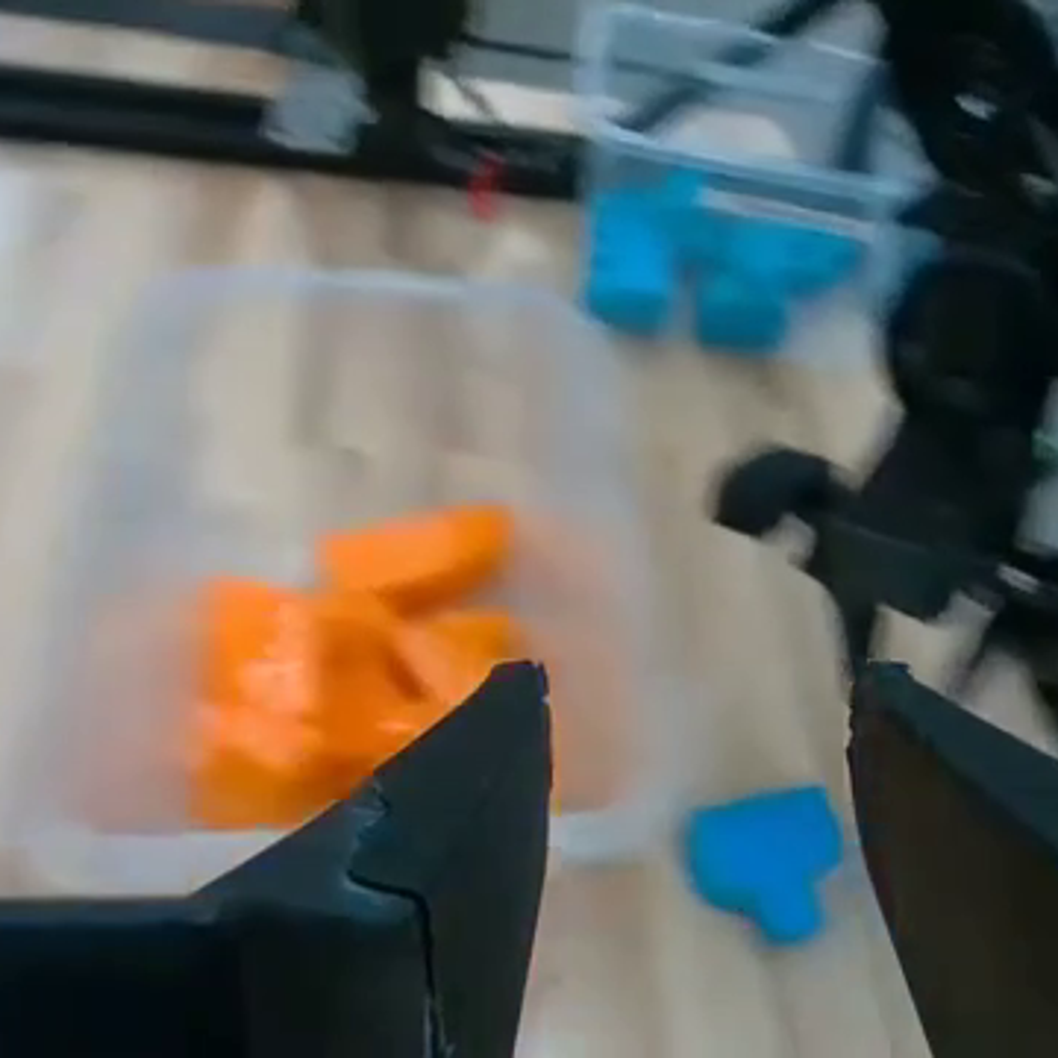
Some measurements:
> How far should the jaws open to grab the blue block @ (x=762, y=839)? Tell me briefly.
The blue block @ (x=762, y=839): about 64 millimetres.
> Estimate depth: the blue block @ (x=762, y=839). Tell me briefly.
Looks like 411 millimetres.
